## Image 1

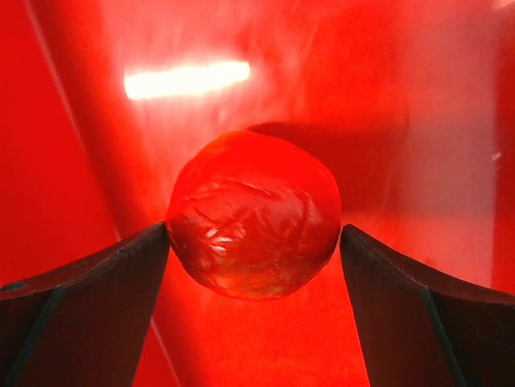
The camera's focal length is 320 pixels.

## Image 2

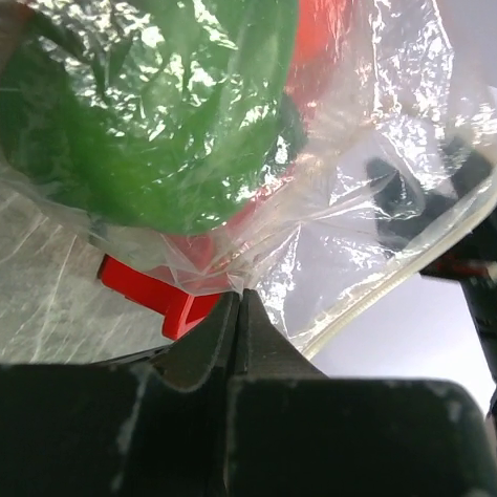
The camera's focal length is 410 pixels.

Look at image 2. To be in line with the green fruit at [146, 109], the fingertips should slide 2.1 centimetres left.
